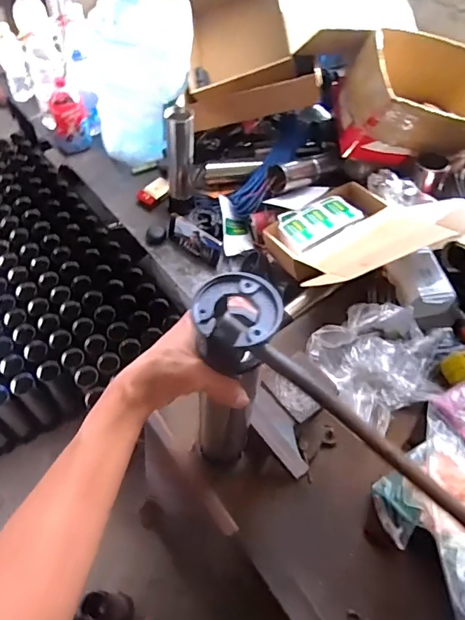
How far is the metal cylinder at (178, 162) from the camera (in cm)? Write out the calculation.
Endpoints: (178, 98), (182, 214)
Physical span ≈ 29.6 cm
Span in the image = √((182 - 178)² + (214 - 98)²) = 116 px
Focal length ≈ 470 px
Depth = focal length · physical span / span in the image = 470 · 29.6 / 116 = 119.9 cm
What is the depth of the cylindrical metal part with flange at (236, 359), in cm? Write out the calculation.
Endpoints: (256, 274), (200, 454)
Physical span ≈ 20.3 cm
Span in the image = √((256 - 200)² + (454 - 274)²) = 189 px
Depth = focal length · physical span / span in the image = 470 · 20.3 / 189 = 50.5 cm
